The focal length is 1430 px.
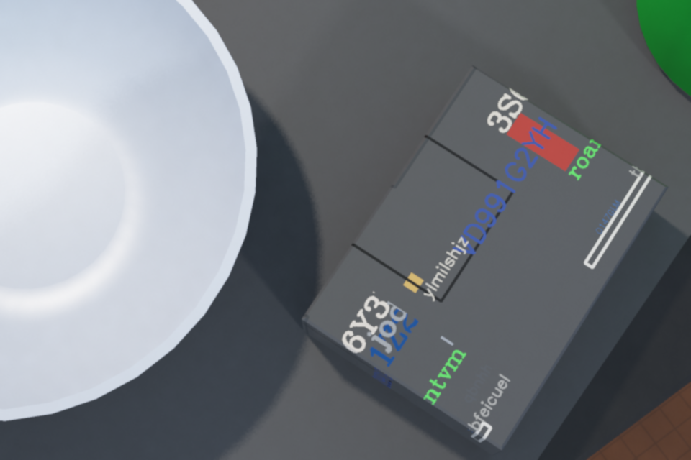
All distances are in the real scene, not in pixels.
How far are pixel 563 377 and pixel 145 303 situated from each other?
12.2 centimetres

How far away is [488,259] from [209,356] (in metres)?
0.087

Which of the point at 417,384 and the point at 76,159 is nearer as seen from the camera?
the point at 417,384

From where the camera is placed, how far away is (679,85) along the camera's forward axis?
427mm

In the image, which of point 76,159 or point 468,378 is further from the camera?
point 76,159

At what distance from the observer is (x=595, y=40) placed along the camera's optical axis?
436mm

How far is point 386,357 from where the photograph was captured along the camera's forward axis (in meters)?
0.390

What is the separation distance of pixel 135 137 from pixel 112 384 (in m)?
0.084

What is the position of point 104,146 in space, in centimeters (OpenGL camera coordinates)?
(-7.2, 2.5, -42.5)

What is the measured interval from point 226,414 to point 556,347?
0.318 ft

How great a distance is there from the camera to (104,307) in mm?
412

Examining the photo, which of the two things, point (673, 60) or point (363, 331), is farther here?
point (673, 60)

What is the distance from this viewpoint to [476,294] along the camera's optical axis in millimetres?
393

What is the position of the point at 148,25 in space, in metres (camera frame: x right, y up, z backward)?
(-0.057, 0.059, -0.413)

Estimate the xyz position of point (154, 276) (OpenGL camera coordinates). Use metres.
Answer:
(-0.055, -0.013, -0.410)

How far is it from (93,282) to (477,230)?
0.370 ft

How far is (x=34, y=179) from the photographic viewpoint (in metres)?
0.423

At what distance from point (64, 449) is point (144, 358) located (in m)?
0.052

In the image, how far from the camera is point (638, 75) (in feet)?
1.424

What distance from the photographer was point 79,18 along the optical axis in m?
0.420

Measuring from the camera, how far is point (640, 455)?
1219 millimetres
